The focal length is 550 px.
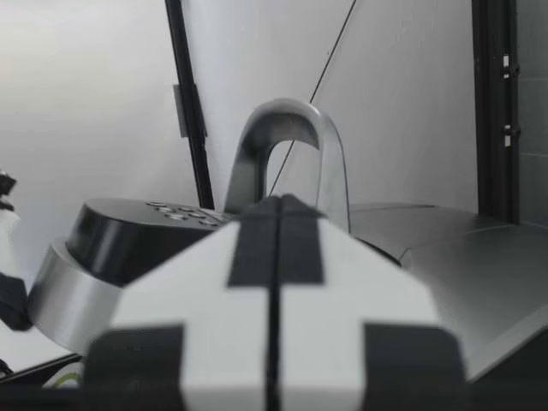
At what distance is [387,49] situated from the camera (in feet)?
1.523

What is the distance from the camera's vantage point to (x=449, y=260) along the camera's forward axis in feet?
0.942

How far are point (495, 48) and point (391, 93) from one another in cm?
13.0

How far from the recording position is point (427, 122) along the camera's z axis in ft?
1.470

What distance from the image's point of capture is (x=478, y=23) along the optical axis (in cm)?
35.2

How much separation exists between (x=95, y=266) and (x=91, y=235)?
1.5cm

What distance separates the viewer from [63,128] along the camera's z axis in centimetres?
85.8

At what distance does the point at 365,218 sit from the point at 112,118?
60.1 cm

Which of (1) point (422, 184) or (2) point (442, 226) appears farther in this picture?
(1) point (422, 184)

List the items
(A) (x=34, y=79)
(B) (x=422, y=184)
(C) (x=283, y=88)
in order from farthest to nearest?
(A) (x=34, y=79)
(C) (x=283, y=88)
(B) (x=422, y=184)

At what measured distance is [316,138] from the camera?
26.8 centimetres

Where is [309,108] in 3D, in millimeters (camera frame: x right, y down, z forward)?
(19, -52, 269)

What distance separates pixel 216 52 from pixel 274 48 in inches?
5.87

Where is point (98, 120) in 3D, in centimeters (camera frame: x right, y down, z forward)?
(-27.3, -14.7, 85.9)

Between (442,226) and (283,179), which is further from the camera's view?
(283,179)

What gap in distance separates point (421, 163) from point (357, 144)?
0.083 m

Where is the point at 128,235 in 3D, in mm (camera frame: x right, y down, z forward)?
(-61, 9, 233)

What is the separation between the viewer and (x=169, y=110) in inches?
33.96

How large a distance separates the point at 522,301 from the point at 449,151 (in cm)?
21.8

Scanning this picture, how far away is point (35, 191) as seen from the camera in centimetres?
87.5

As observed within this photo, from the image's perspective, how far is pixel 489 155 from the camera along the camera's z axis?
374 mm

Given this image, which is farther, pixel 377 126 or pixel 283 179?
pixel 283 179

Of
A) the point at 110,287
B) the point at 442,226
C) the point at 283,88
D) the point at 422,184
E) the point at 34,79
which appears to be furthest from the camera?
the point at 34,79
